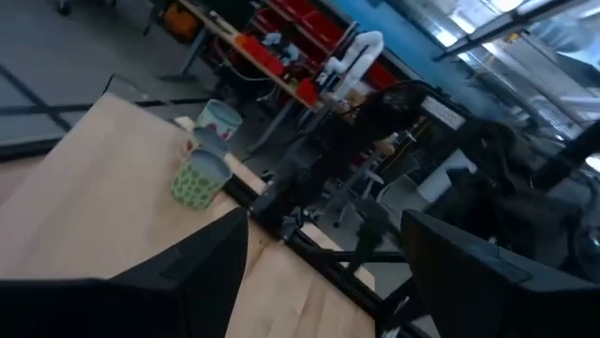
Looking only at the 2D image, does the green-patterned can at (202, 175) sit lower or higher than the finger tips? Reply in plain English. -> The green-patterned can at (202, 175) is higher in the 2D image.
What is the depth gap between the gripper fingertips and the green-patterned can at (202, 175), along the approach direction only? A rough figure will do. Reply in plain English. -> Looks like 27 cm.
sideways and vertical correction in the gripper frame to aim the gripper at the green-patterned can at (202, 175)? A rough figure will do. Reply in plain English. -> Move the gripper 14 cm left and 8 cm down.
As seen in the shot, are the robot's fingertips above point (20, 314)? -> Yes.
